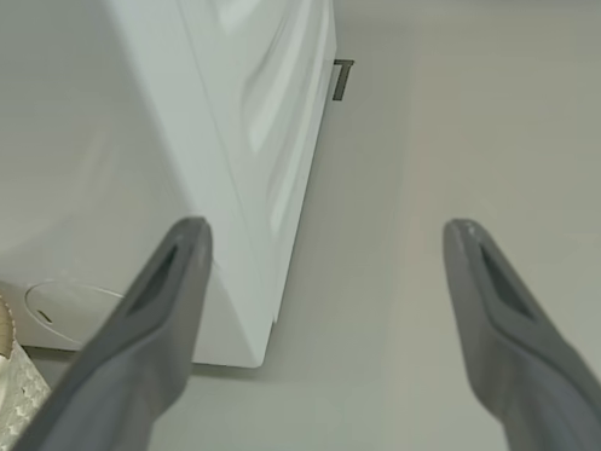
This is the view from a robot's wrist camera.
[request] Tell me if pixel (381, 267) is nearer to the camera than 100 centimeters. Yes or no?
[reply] yes
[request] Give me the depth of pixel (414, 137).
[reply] 65.1 centimeters
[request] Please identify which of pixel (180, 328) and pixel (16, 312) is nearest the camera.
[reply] pixel (180, 328)
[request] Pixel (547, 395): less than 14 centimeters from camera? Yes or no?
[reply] yes
